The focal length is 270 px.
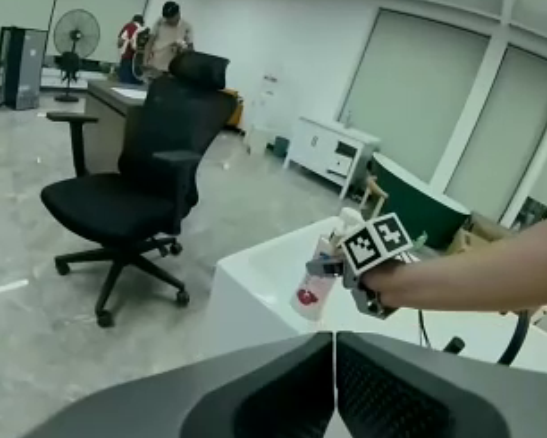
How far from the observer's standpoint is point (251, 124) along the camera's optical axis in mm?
3767

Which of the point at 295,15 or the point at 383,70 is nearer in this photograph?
the point at 383,70

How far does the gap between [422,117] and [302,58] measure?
6.504 feet

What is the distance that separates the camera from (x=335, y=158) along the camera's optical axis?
10.292 ft

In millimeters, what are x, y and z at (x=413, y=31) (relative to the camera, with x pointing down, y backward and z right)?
(-2384, -2639, 1659)

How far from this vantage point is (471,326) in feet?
2.405

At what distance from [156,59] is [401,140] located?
3.128 metres

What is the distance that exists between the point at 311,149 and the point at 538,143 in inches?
108.03

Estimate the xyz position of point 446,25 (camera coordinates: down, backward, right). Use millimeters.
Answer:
(-2362, -2369, 1970)

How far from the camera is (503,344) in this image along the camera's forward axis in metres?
0.669

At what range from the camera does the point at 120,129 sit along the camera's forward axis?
4.559 feet

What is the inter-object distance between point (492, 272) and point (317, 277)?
0.310 m

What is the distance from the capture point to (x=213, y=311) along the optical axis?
2.709 feet

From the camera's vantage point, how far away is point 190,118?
126.6cm

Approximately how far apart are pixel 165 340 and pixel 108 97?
4.481ft

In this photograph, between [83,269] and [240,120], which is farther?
[240,120]

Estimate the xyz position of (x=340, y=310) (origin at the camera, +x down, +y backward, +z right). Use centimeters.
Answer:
(25.4, -70.8, 17.8)

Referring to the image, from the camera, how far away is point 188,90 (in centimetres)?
129.1

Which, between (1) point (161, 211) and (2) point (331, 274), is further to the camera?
(1) point (161, 211)

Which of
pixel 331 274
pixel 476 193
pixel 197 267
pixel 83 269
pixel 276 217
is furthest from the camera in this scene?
pixel 476 193

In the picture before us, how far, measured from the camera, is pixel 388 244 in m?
0.368

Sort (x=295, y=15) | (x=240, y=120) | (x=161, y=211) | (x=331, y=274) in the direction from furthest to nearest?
1. (x=240, y=120)
2. (x=295, y=15)
3. (x=161, y=211)
4. (x=331, y=274)

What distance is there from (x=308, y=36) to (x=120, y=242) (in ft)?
12.869
